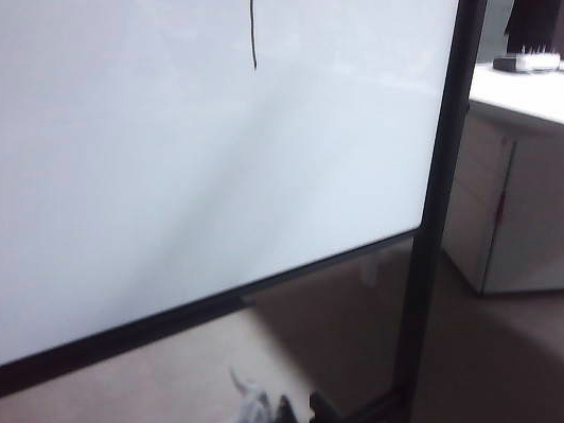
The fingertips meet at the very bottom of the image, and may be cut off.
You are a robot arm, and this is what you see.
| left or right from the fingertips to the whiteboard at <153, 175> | Left. |
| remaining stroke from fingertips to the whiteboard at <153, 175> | 344 mm. |
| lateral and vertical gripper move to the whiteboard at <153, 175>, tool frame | 145 mm to the left; 99 mm down. |
